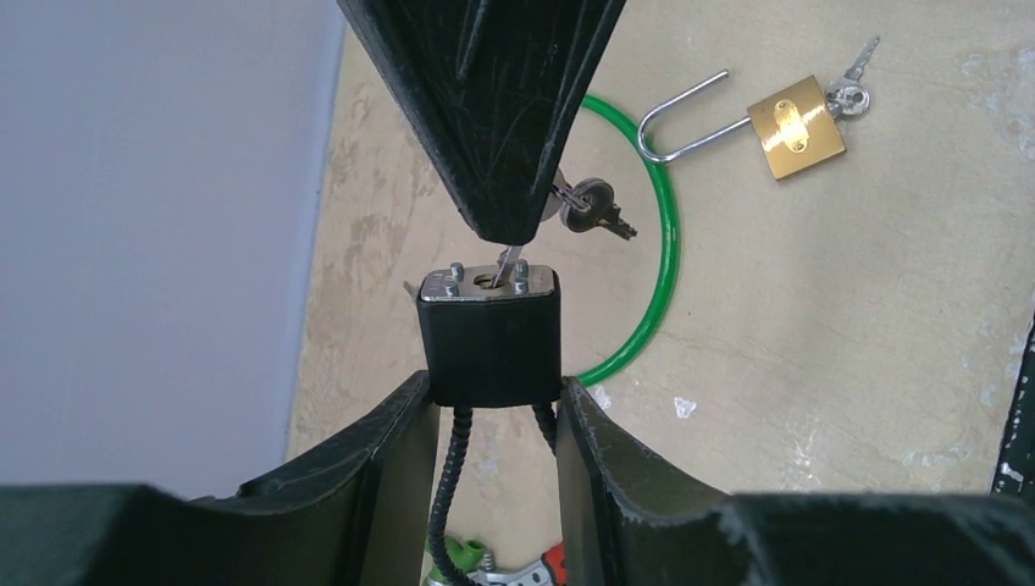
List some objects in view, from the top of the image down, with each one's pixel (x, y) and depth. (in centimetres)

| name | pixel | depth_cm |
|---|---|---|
| silver key | [847, 97] | 33.5 |
| brass padlock | [796, 128] | 34.7 |
| silver key | [509, 256] | 12.5 |
| green ring | [658, 307] | 40.5 |

